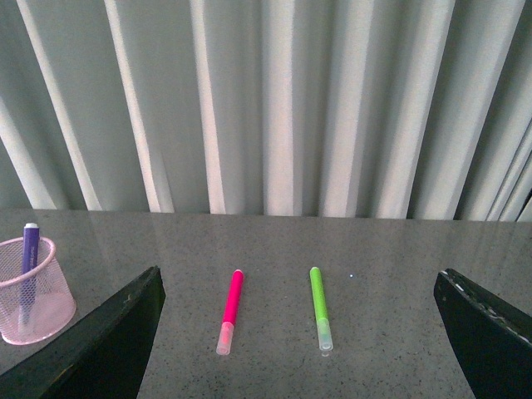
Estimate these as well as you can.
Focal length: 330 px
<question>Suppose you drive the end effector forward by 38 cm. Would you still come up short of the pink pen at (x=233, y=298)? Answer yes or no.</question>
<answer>no</answer>
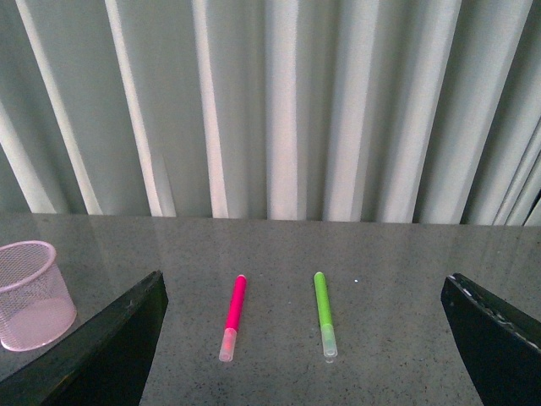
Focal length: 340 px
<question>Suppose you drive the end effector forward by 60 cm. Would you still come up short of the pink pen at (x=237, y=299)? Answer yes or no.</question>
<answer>no</answer>
